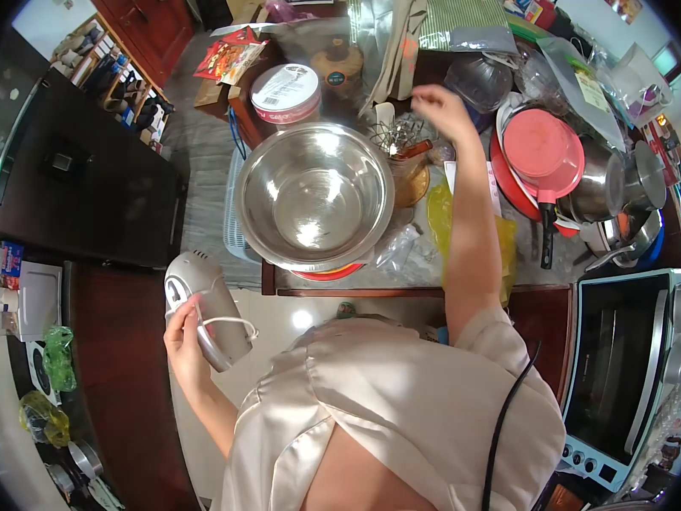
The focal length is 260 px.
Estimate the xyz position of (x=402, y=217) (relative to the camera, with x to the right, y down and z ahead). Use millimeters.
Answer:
(145, -89, 601)

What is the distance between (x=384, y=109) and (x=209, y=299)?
1.514 ft

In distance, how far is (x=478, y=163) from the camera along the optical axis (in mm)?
318

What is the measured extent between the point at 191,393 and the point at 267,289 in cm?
34.2

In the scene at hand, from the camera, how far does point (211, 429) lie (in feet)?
0.96

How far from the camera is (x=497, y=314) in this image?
27.2 centimetres

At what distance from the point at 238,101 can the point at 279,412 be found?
40.8 cm

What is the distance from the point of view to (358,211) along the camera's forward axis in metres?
0.46

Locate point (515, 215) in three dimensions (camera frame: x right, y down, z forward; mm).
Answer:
(507, -120, 634)

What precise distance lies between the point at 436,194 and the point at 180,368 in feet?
2.09

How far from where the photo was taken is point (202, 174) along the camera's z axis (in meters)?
1.48

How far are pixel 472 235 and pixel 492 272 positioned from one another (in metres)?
0.06

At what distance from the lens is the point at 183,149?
1479 millimetres

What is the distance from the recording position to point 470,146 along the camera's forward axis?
31.6 cm

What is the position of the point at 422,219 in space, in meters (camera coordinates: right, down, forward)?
(0.203, -0.090, 0.627)

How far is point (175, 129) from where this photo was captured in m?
1.50

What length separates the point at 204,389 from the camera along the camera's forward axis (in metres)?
0.30
